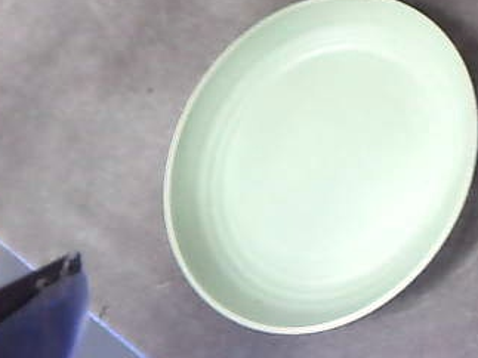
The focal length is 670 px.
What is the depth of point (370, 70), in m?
0.38
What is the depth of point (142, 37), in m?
0.51
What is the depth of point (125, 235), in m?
0.45
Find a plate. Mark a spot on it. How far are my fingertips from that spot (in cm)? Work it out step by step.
Where the fingertips would meet: pixel (322, 271), depth ≈ 13.4 cm
Plate: pixel (326, 161), depth ≈ 38.3 cm
Forward = object depth − fingertip depth = 38.3 − 13.4 = 24.9 cm
Right of the fingertips ≈ 0.2 cm
Down from the fingertips ≈ -1.5 cm
Straight-line distance = √(forward² + right² + down²) = √(24.9² + 0.2² + (-1.5)²) = 24.9 cm
